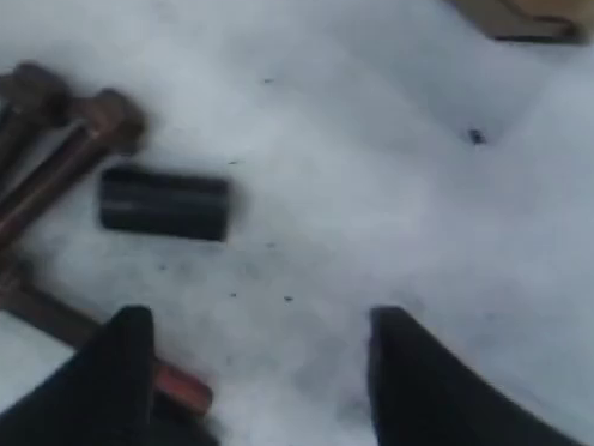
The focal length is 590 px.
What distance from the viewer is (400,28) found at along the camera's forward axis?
160mm

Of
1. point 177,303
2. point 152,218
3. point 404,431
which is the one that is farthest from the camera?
point 177,303

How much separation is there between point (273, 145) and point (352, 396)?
3.24 inches

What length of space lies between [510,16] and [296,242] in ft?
0.27

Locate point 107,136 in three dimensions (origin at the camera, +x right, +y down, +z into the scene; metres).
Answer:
(-0.050, -0.023, 0.151)

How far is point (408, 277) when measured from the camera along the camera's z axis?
0.589ft

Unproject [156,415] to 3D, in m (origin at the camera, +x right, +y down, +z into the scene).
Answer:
(-0.041, 0.056, 0.175)

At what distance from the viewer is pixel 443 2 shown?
15.9cm

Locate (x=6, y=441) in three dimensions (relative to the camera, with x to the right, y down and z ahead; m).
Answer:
(-0.034, 0.026, 0.070)

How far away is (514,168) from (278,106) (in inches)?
2.77

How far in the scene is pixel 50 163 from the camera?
0.15 meters

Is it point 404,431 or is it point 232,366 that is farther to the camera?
point 232,366

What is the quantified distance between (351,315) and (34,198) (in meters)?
0.10

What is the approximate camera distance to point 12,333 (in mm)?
175

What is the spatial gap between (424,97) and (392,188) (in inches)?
1.07

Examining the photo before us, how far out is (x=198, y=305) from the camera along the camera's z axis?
0.580 feet

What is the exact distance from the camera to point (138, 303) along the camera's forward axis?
0.574 ft

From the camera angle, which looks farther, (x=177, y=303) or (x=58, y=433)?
(x=177, y=303)

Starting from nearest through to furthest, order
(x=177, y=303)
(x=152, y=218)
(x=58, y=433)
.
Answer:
(x=58, y=433)
(x=152, y=218)
(x=177, y=303)

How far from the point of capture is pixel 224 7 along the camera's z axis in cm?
15.5

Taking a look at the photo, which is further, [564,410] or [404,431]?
[564,410]

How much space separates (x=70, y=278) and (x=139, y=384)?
7.9 cm

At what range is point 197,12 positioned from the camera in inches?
6.10
